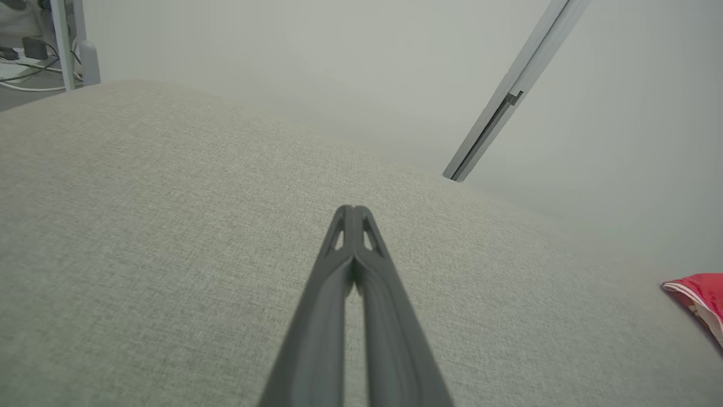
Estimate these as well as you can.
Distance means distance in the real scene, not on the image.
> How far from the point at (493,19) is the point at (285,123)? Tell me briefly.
roughly 47.8 cm
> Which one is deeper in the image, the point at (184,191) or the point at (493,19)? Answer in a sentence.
My answer is the point at (493,19).
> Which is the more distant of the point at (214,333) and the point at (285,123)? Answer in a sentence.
The farther one is the point at (285,123).
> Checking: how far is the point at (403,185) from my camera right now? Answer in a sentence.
The camera is 35.6 cm from the point at (403,185).
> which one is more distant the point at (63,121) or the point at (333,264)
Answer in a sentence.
The more distant is the point at (63,121).
